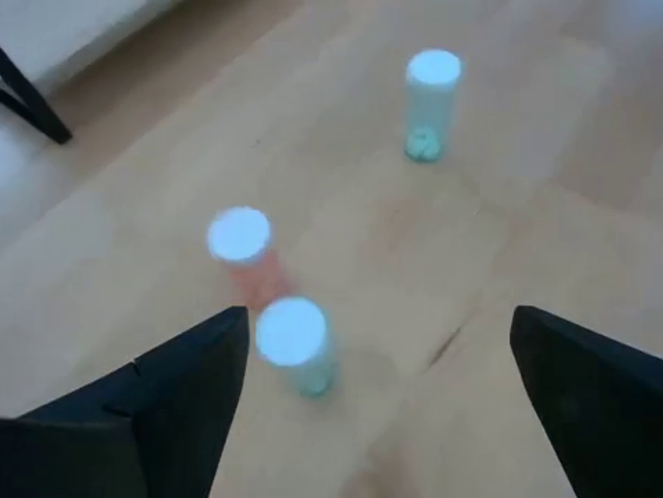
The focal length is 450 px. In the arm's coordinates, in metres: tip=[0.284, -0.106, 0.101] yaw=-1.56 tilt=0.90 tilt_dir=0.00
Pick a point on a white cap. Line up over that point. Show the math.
White cap: pixel (239, 233)
Spot straight below the gripper: (357, 424)
Gap right in the picture ≈ -0.050 m
Gap up in the picture ≈ 0.064 m
Picture right, in the arm's axes = (cos(yaw), sin(yaw)) = (cos(-1.56), sin(-1.56)) = (0.011, -1.000)
Picture up, in the arm's axes = (-sin(yaw), cos(yaw)) = (1.000, 0.011)
Move = gap right * picture right + gap up * picture up = -0.050 * (0.011, -1.000) + 0.064 * (1.000, 0.011) = (0.063, 0.051) m
New position = tip + move = (0.284, -0.106) + (0.063, 0.051) = (0.347, -0.055) m
Length of the move = sqrt(0.063^2 + 0.051^2) = 0.081 m
Lined up before moving (within 0.02 m)? 0.081 >= 0.02, so no
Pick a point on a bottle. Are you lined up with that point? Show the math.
Bottle: pixel (435, 64)
Spot straight below the gripper: (357, 424)
Gap right in the picture ≈ 0.041 m
Gap up in the picture ≈ 0.161 m
Picture right, in the arm's axes = (cos(yaw), sin(yaw)) = (cos(-1.56), sin(-1.56)) = (0.011, -1.000)
Picture up, in the arm's axes = (-sin(yaw), cos(yaw)) = (1.000, 0.011)
Move = gap right * picture right + gap up * picture up = 0.041 * (0.011, -1.000) + 0.161 * (1.000, 0.011) = (0.161, -0.039) m
New position = tip + move = (0.284, -0.106) + (0.161, -0.039) = (0.445, -0.145) m
Length of the move = sqrt(0.161^2 + (-0.039)^2) = 0.166 m
Lined up (within 0.02 m)? 0.166 >= 0.02, so no
